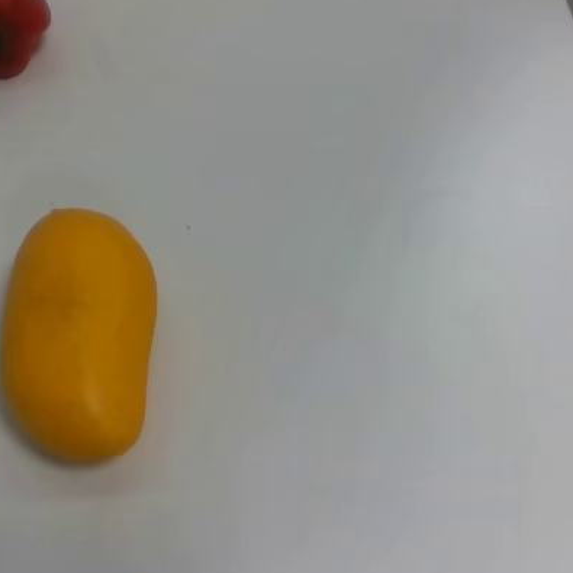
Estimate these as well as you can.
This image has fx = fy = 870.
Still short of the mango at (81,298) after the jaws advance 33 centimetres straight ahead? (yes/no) No.
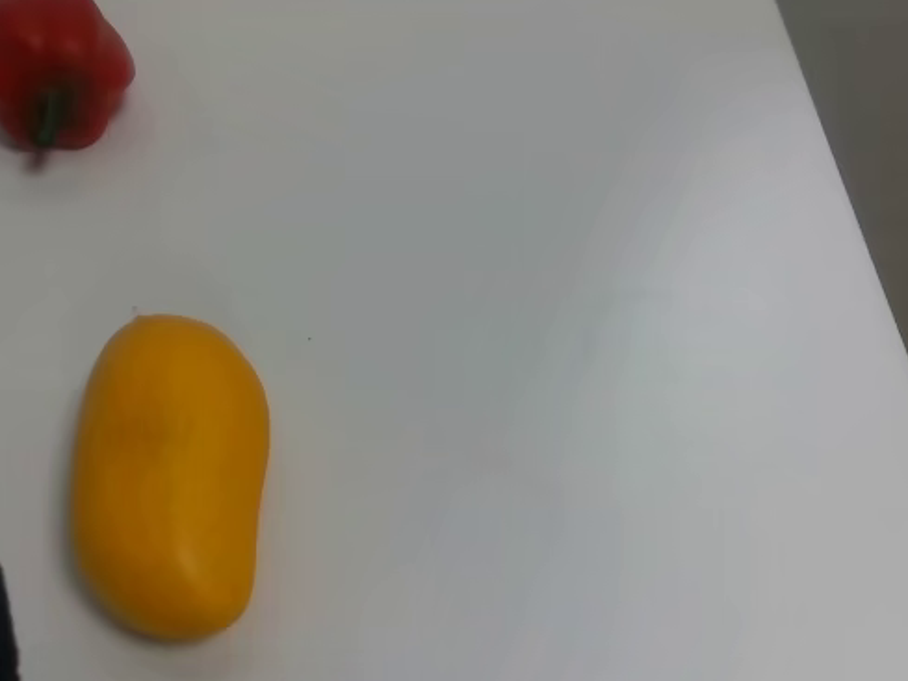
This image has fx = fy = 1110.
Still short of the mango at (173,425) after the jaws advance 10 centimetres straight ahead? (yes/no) Yes.
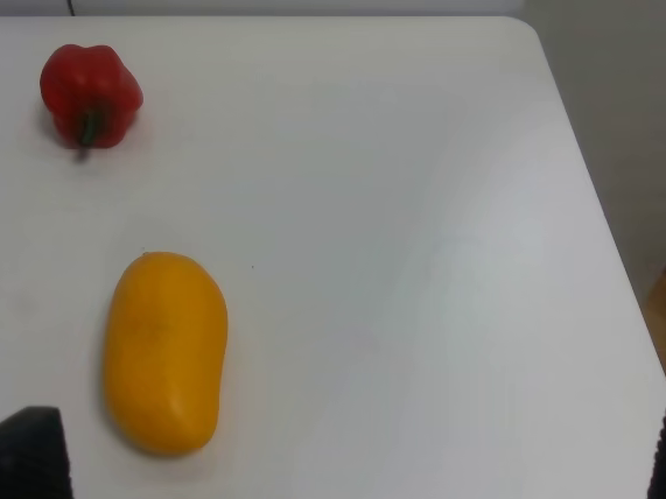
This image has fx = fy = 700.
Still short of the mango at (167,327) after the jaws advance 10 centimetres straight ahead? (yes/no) Yes.
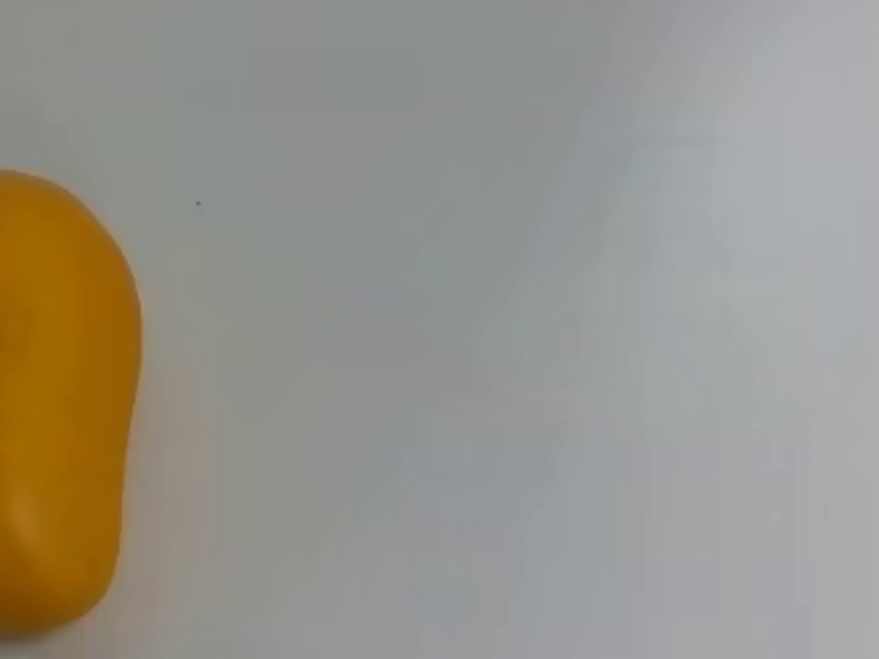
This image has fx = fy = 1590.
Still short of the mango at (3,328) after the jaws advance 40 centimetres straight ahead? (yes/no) No.
